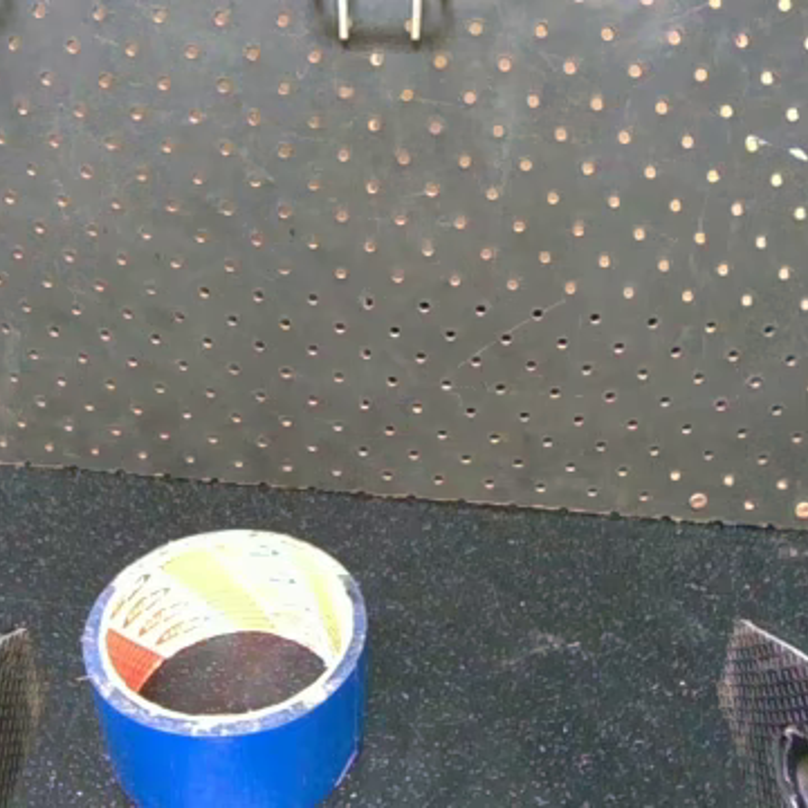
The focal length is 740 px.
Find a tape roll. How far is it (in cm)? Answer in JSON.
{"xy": [230, 584], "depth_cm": 27.7}
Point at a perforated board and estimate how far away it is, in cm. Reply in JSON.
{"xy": [638, 256], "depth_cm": 31.3}
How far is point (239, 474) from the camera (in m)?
0.39
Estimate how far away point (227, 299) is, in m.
0.34
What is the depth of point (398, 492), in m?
0.38
